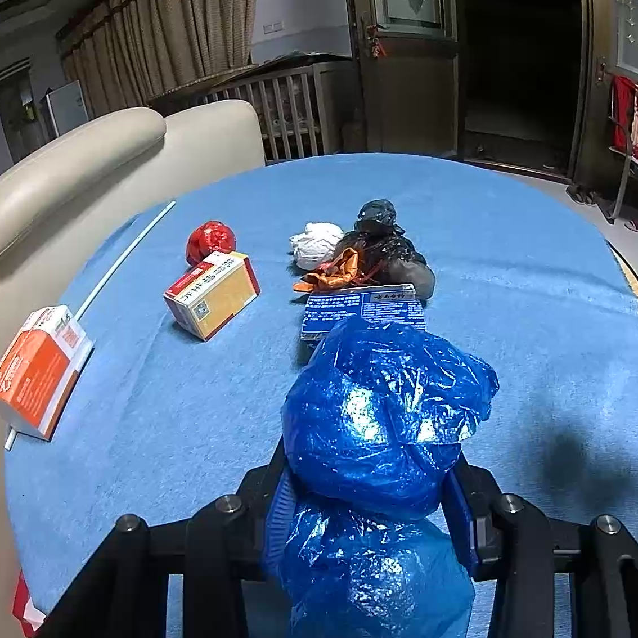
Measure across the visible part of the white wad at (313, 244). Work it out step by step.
Actual size ≈ 5.8 cm
Endpoints: (293, 261), (336, 225)
Apparent size = √((336 - 293)² + (261 - 225)²) = 56 px
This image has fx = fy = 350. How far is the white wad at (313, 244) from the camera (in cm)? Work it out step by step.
Distance = focal length · actual size / apparent size = 350 · 5.8 / 56 = 36.2 cm
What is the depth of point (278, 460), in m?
0.094
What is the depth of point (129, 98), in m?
2.192
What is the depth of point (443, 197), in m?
0.475
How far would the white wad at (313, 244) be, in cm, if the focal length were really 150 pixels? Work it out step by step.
Distance = focal length · actual size / apparent size = 150 · 5.8 / 56 = 15.5 cm
